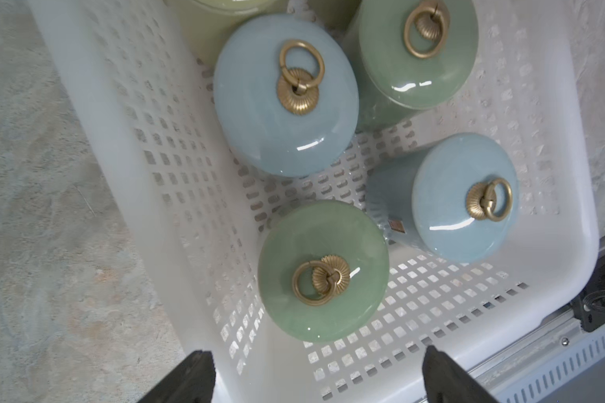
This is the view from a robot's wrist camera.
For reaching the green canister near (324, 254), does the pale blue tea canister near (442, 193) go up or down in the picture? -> down
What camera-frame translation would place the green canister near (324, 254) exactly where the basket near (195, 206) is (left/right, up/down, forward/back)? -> left: 7.5 centimeters, up: 2.5 centimeters, forward: 0.8 centimeters
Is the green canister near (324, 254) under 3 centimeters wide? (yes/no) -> no
